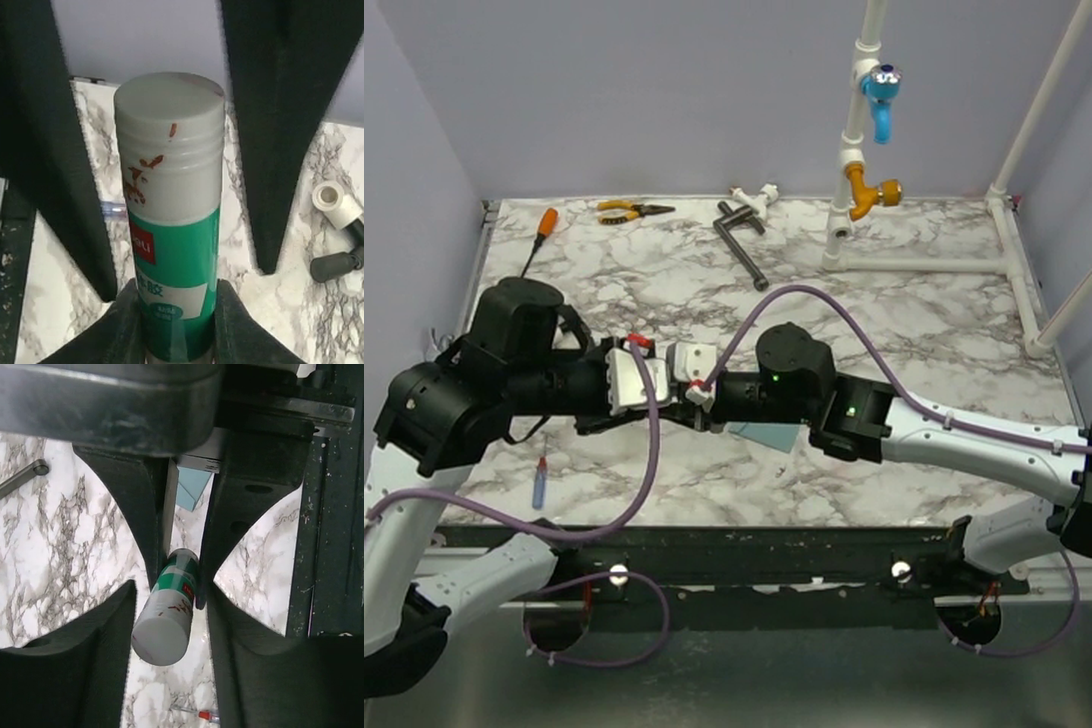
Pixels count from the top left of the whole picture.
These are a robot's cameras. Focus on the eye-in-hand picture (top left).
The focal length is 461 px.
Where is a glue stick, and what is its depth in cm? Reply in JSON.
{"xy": [169, 227], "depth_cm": 8.8}
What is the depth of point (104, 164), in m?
0.516
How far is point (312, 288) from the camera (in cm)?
50.4
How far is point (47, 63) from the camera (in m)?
0.075
